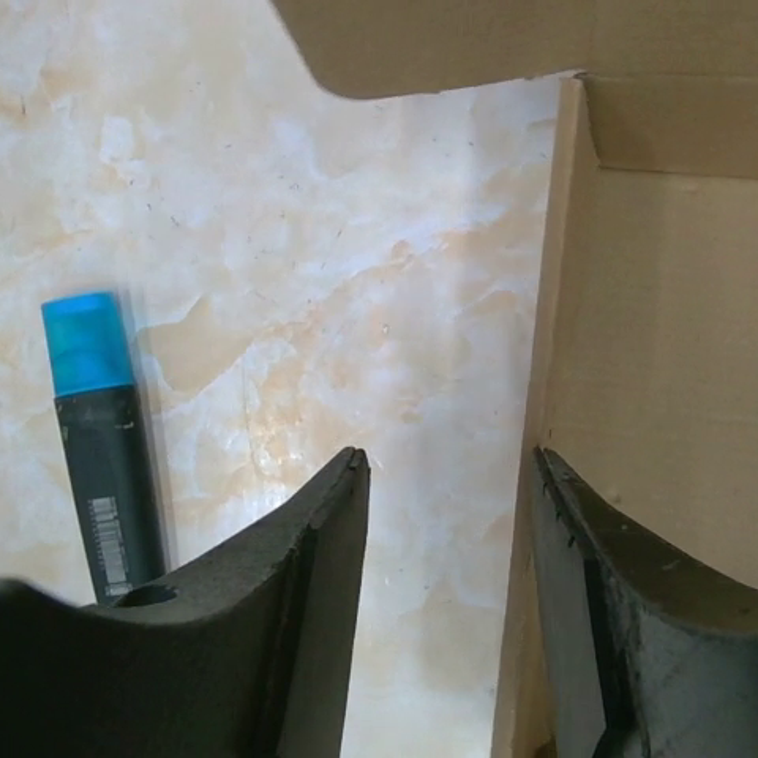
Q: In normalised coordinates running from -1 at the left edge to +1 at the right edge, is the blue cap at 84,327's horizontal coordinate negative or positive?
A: Negative
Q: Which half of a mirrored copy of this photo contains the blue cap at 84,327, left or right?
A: Right
